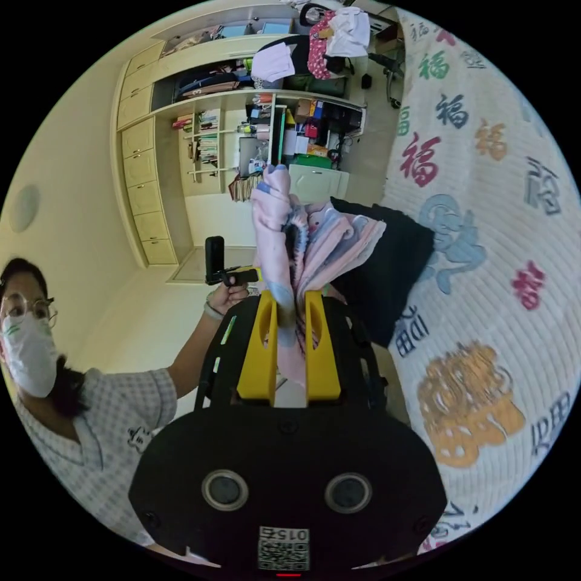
camera-to-point (165, 364) distance - 1.028 m.
shallower of point (161, 298) and point (428, 363) - Point (428, 363).
distance from camera to point (190, 257) - 2.201 m.
point (182, 282)/point (408, 181) closer to camera - Point (408, 181).
dist point (182, 282) to point (428, 363) - 2.196 m.
